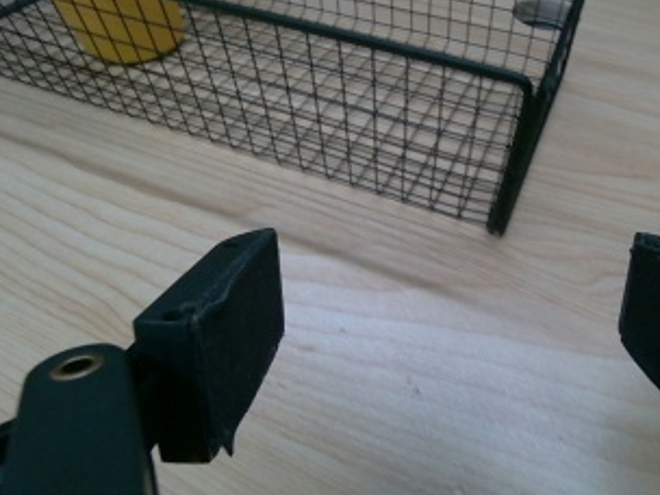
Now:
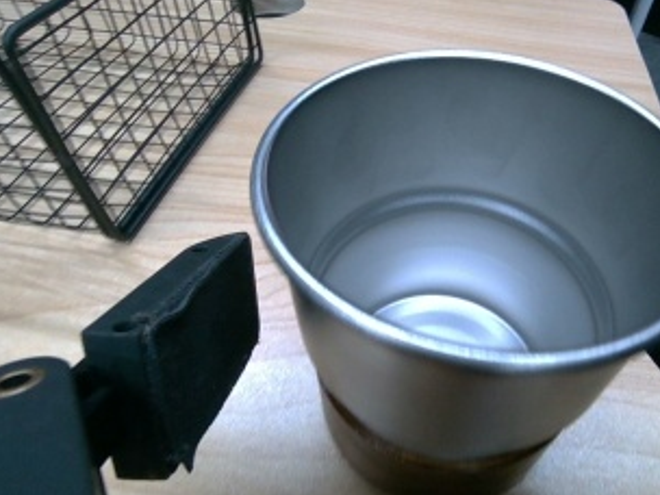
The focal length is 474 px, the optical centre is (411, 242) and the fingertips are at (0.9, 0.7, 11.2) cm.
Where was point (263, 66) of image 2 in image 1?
[564, 81]
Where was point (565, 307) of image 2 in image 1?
out of view
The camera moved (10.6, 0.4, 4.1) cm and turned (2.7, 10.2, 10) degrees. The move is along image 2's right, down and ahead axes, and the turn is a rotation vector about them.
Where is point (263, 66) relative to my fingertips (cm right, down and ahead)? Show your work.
Match in image 1: (564, 81)
Lens distortion: small
Without the rotation = (564, 81) rotated by (-2.7, -10.2, -10) degrees = (447, 95)
Shift in x = 447 − 263 = 184 px
Pixels from centre = 447 − 411 = 36 px
Depth = (focal length × move right − pixels from centre × move ahead) ÷ shift = (474 × 10.6 − 36 × 4.1) ÷ 184 = (5024.4 − 147.6) ÷ 184 = 4876.8 ÷ 184 = 26.5 cm
Right of the camera ≈ -8.3 cm
Down from the camera ≈ -10.0 cm
From the fingertips = (right, down, depth) − fingertips = (-8.3, -10.0, 26.5) − (0.9, 0.7, 11.2) = (-9.2, -10.7, 15.3) cm
Would closing now pinch that exact spot? no
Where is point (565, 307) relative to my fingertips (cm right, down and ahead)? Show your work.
Match in image 1: out of view, so can't triangulate
Depth by eye ≈ 12.3 cm
Right of the camera = (x − centre x) × depth ÷ focal length = (565 − 411) × 12.3 ÷ 474 = 4.0 cm
Down from the camera = (y − centre y) × depth ÷ focal length = (307 − 242) × 12.3 ÷ 474 = 1.7 cm
From the fingertips = (right, down, depth) − fingertips = (4.0, 1.7, 12.3) − (0.9, 0.7, 11.2) = (3.1, 1.0, 1.1) cm
Would closing now pinch that exact spot? maybe
